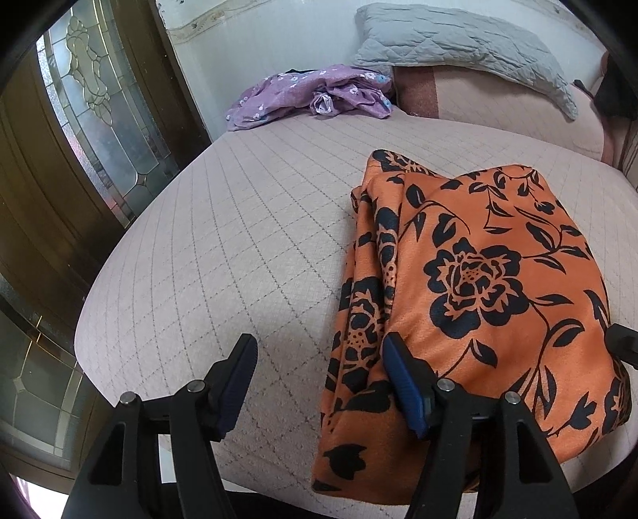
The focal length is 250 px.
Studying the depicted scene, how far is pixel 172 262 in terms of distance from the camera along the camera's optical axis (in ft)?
0.875

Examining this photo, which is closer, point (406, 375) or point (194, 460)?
point (194, 460)

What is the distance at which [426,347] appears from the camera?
104 mm

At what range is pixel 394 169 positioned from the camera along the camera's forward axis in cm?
18.4

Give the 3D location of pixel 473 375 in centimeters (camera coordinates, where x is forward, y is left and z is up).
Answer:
(9.0, -7.2, -4.7)

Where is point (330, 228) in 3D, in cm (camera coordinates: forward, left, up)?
(24.9, -1.3, 4.7)

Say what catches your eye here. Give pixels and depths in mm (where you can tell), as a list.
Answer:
- bed [207,240]: 280 mm
- grey quilted pillow [459,44]
- orange garment [471,280]: 120 mm
- pink bolster [499,104]

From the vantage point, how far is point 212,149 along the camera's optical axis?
548 mm

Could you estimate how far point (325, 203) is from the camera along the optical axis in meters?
0.278

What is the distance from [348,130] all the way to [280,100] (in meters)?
0.205

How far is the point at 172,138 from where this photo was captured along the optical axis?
30.20 inches

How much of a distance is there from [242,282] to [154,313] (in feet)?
0.362

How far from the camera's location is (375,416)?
7.9 centimetres

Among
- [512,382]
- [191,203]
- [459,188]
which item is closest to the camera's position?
[512,382]

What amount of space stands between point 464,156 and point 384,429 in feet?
1.344

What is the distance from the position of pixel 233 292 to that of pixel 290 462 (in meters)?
0.152

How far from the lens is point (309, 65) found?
2.258ft

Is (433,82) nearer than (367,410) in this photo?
No
